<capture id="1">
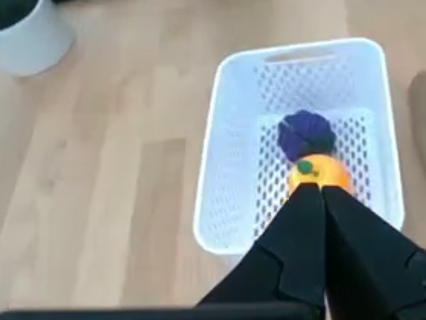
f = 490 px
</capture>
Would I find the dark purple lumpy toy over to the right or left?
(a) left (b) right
(b)
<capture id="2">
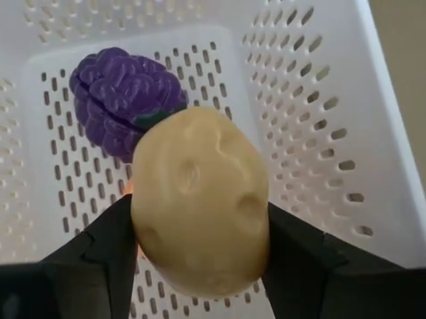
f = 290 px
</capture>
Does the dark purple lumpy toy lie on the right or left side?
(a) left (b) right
(a)
